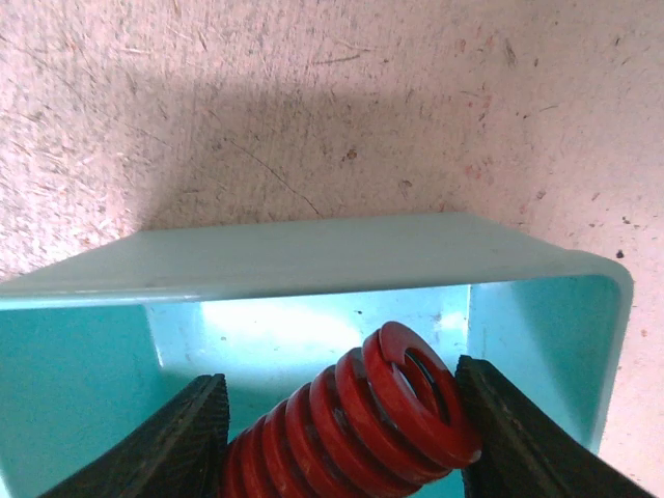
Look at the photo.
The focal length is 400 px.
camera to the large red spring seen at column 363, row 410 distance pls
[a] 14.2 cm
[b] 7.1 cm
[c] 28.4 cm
b
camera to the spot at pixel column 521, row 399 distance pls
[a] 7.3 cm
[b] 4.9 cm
a
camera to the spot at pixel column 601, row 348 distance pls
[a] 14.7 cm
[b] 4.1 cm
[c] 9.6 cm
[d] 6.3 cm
c
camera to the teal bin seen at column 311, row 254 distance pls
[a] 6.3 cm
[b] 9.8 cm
b
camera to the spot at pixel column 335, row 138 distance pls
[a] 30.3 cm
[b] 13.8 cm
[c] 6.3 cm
b
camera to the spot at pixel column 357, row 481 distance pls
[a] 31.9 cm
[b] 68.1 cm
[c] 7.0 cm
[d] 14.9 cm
c
